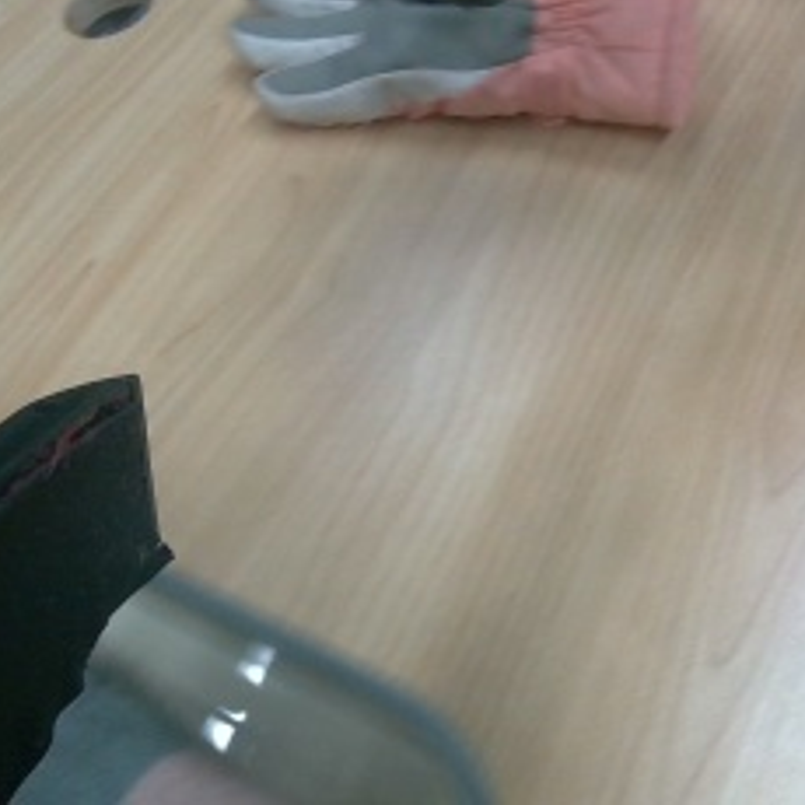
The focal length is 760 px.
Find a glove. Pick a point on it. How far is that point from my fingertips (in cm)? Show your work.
Where the fingertips would meet: pixel (505, 436), depth ≈ 11.4 cm
Glove: pixel (572, 50), depth ≈ 30.1 cm
Forward = object depth − fingertip depth = 30.1 − 11.4 = 18.7 cm
Right of the fingertips ≈ 4.2 cm
Down from the fingertips ≈ -14.1 cm
Straight-line distance = √(forward² + right² + down²) = √(18.7² + 4.2² + (-14.1)²) = 23.8 cm
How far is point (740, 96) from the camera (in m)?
0.327
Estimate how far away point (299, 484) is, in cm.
26.6
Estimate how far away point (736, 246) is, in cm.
29.2
